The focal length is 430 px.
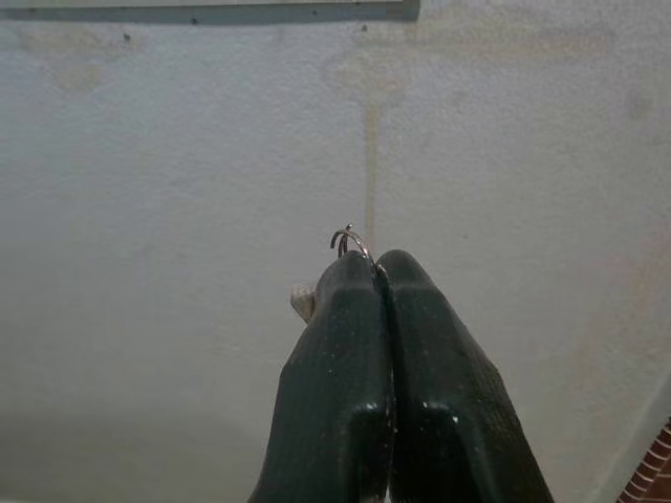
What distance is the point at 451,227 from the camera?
0.345 metres

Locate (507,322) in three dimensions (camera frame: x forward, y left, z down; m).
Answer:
(0.387, -0.158, 0.071)

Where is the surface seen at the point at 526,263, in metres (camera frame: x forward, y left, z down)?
(0.354, -0.160, 0.016)

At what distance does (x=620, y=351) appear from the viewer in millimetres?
389

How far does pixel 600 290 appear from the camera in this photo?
0.359 meters

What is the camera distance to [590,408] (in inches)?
16.88

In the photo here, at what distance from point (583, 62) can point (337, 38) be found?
160 millimetres

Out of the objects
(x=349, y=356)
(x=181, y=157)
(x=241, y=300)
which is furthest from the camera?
(x=241, y=300)

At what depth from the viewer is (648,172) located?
0.304 m

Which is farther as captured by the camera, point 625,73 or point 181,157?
point 181,157

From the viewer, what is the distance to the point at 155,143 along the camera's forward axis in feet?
1.105

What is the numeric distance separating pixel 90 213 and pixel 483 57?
0.345 m

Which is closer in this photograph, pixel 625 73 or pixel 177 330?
pixel 625 73

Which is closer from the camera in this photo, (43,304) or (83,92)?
(83,92)

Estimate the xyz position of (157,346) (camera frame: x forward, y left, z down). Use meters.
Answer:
(0.459, 0.191, 0.111)

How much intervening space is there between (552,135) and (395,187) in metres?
0.115

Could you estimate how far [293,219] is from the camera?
0.358m

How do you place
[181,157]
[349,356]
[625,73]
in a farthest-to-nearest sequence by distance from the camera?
[181,157] → [625,73] → [349,356]

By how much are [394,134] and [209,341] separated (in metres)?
0.285

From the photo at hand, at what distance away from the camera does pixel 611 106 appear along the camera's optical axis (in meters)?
0.284

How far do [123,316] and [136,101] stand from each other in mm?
232

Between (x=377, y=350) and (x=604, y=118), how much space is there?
0.303m

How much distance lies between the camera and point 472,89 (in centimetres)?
28.9
